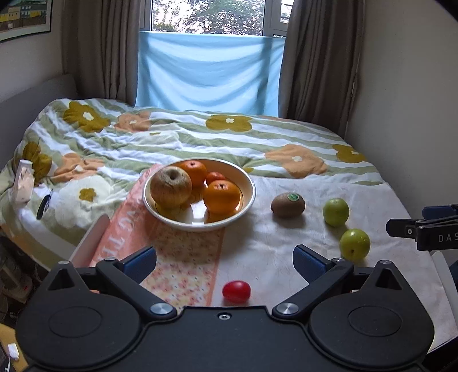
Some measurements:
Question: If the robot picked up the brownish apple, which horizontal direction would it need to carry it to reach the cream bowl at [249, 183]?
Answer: right

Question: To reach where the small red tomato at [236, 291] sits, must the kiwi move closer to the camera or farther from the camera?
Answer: closer

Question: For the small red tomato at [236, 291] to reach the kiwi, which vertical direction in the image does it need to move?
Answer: up

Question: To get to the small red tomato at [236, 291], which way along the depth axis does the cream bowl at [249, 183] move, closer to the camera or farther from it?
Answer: closer

